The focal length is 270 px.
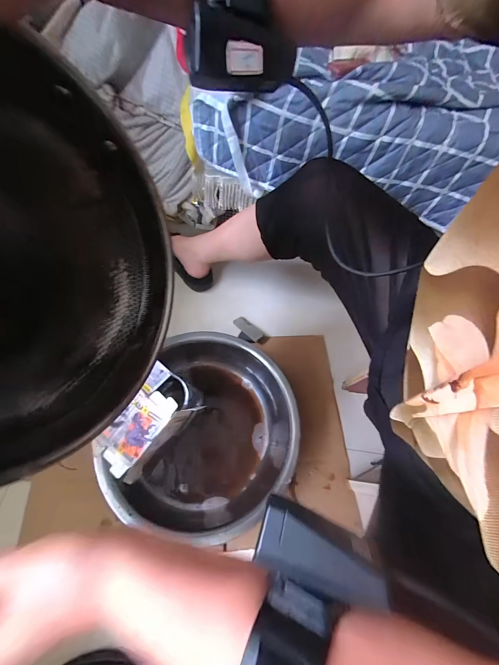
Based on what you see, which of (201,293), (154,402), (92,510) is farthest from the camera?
(201,293)

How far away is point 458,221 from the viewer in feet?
0.632

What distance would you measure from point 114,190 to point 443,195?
0.634 m

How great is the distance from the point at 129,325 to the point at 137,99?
1.755 feet

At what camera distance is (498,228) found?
167mm

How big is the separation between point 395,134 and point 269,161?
0.757 feet

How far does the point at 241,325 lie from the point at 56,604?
583 mm

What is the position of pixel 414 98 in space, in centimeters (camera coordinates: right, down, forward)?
(28.5, -40.6, 46.9)

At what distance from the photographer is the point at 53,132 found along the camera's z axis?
0.252 meters

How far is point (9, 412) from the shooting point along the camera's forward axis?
26.1 cm

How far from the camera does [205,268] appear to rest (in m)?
0.696

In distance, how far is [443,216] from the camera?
0.610 m

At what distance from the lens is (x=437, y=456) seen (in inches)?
9.89

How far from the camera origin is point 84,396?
30.7 cm

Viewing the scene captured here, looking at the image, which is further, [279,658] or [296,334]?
[296,334]

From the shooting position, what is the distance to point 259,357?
1.885 ft

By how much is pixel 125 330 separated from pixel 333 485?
1.748ft

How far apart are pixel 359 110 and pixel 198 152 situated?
30.9cm

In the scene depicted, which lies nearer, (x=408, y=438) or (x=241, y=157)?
(x=408, y=438)

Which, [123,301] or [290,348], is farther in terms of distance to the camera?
[290,348]

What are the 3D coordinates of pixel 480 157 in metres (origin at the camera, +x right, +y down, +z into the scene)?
(0.430, -0.326, 0.508)

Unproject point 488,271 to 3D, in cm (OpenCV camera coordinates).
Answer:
(15.3, -3.9, 17.5)

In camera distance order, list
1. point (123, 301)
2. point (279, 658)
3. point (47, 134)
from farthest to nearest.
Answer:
point (123, 301) → point (47, 134) → point (279, 658)
